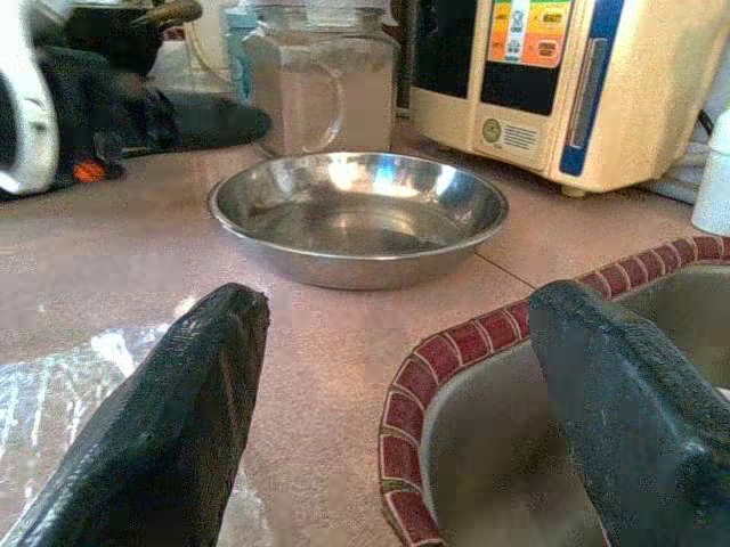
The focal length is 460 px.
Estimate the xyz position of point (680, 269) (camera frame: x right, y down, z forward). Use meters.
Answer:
(0.204, 0.001, 0.290)

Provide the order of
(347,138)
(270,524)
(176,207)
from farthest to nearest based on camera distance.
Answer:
(347,138) → (176,207) → (270,524)

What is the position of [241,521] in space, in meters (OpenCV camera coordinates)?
(-0.036, 0.075, 0.134)

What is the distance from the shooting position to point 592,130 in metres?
0.306

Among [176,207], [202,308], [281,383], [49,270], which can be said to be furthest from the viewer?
[176,207]

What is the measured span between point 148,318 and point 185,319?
0.524 feet

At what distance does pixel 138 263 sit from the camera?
26.6 cm

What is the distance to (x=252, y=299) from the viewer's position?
0.091 metres

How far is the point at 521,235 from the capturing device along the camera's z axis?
305mm

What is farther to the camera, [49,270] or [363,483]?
[49,270]

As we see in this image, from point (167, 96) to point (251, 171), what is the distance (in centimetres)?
7.6

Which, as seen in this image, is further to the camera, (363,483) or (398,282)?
(398,282)

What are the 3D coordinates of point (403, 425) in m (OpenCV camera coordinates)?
(0.015, 0.059, 0.169)

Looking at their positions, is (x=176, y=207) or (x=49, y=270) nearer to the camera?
(x=49, y=270)

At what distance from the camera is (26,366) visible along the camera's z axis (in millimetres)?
188

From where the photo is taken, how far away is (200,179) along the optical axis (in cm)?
39.6

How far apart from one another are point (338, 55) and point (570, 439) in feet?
1.145

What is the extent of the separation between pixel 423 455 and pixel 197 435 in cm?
12.2

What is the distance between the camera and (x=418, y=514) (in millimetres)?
140

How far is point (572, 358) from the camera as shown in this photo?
3.25 inches

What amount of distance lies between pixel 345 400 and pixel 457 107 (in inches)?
12.11

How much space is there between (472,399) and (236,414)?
15.2 centimetres

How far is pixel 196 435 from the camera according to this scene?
0.062m
